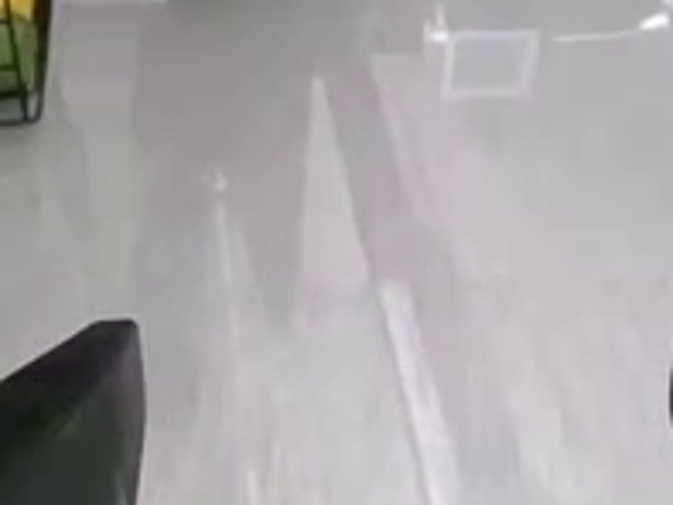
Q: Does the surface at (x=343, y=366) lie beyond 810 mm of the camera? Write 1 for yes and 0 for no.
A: 0
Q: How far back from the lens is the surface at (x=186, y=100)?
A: 576 mm.
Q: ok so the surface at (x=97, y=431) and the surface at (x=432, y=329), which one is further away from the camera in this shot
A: The surface at (x=432, y=329).
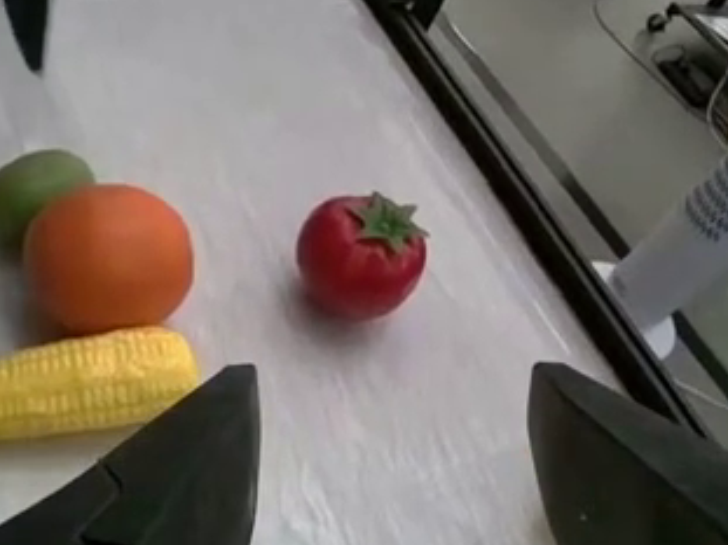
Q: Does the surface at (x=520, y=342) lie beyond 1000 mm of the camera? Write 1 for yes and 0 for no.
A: 0
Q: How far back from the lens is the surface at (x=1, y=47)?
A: 479 mm.
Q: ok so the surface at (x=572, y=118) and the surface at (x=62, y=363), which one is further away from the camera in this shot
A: The surface at (x=572, y=118).
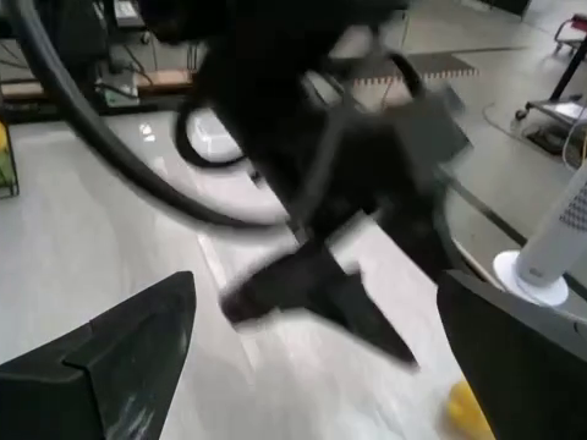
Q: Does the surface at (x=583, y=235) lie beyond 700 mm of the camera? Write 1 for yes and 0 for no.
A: 1
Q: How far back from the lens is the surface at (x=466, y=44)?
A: 4290 mm.
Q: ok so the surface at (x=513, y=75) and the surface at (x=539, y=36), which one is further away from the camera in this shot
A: The surface at (x=539, y=36).
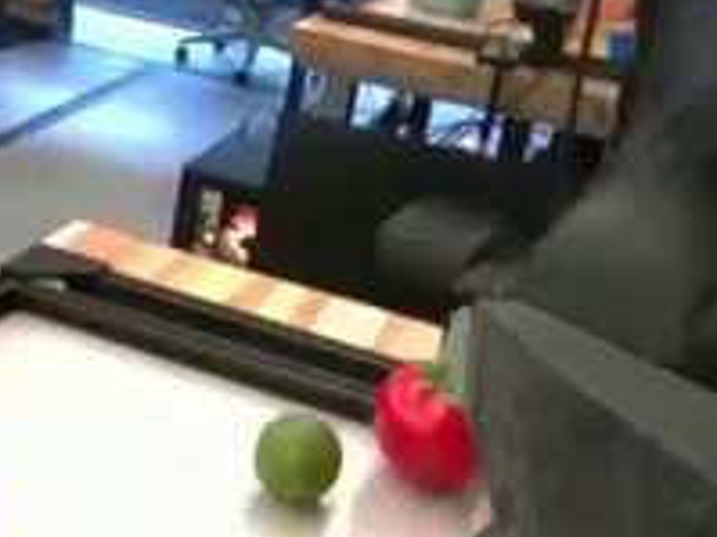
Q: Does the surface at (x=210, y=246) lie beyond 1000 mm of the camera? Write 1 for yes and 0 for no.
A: 1
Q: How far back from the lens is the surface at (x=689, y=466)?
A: 79 mm.
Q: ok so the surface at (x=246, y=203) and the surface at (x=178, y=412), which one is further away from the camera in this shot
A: The surface at (x=246, y=203).
